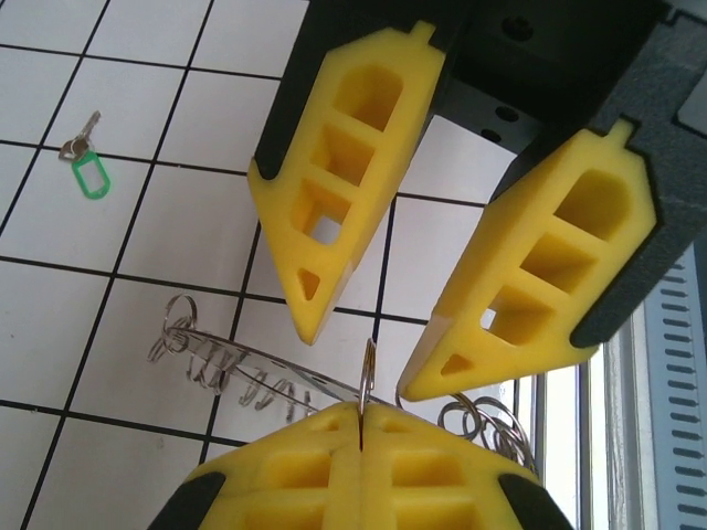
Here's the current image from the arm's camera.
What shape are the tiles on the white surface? Square
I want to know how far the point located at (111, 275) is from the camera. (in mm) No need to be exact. I'd say 325mm.
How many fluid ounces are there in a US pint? There are 16 US fluid ounces in a US pint.
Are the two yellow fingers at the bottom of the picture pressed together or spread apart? Pressed together
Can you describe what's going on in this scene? Two grippers with yellow fingers are working above a white tiled surface with dark grid lines, and the one at the bottom is pinching a thin metal ring. Several more metal rings hang nearby along a thin strip, and a key with a green tag lies off to the left.
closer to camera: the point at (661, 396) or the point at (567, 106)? The point at (567, 106) is nearer the lens.
